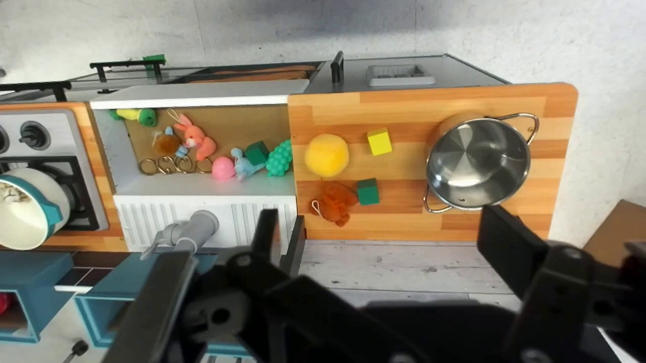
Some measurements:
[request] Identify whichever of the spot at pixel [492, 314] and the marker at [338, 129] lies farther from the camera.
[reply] marker not found
[request] What distance is the pot at [478, 164] from the camera at (cm)? Digits only.
[reply] 54.2
[request] Can you estimate how far the yellow block at [379, 142] is from the spot at pixel [229, 214] (cm)? Digits only.
[reply] 29.4
